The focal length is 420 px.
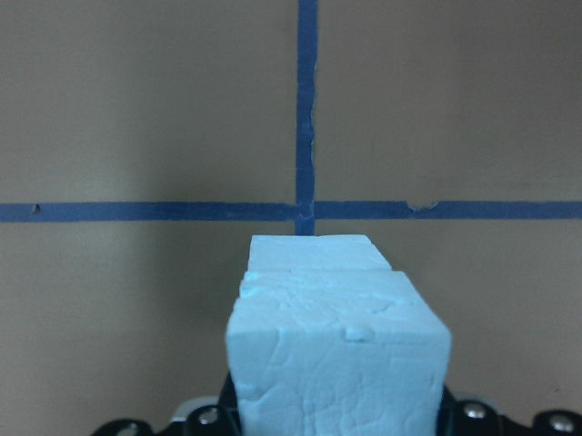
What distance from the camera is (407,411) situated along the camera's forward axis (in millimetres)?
112

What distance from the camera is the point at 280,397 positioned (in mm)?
112

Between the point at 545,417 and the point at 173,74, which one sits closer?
the point at 545,417

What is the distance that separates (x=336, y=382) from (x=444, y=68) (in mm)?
166

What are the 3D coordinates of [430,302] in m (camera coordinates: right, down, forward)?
(0.076, 0.046, 0.233)

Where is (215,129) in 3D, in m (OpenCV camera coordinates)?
(-0.039, -0.045, 0.212)

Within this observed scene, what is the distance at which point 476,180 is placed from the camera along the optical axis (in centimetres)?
22.1

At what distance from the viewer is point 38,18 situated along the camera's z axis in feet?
0.657

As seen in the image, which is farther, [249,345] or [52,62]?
[52,62]

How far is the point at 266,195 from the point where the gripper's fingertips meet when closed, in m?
0.095

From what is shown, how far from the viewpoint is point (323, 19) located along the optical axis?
0.203 metres

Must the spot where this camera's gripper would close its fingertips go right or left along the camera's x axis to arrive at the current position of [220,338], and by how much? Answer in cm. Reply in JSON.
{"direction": "left", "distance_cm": 5.3}

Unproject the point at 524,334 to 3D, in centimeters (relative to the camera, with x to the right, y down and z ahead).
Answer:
(13.1, 6.5, 23.9)

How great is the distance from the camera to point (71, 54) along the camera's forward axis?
0.668 ft

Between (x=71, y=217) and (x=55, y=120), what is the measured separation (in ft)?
0.162

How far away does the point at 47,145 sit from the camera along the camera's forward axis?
212 mm

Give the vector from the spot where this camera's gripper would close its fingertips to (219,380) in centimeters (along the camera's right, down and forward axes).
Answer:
(-5.4, 3.4, 7.9)

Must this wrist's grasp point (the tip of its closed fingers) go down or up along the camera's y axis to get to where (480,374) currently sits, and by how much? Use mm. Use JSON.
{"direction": "down", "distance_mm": 32}

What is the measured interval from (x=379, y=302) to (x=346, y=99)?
120 millimetres

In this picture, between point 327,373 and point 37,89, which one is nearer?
point 327,373

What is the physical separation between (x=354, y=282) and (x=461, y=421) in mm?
54

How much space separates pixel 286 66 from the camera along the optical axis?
0.207 meters

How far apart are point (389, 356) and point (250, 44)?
16.0 centimetres

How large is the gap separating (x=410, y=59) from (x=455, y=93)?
28 mm

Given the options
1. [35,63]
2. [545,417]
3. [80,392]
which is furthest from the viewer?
[80,392]

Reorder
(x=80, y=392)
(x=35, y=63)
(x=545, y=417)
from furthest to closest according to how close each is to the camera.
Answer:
(x=80, y=392) → (x=35, y=63) → (x=545, y=417)

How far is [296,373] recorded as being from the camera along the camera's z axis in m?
0.111
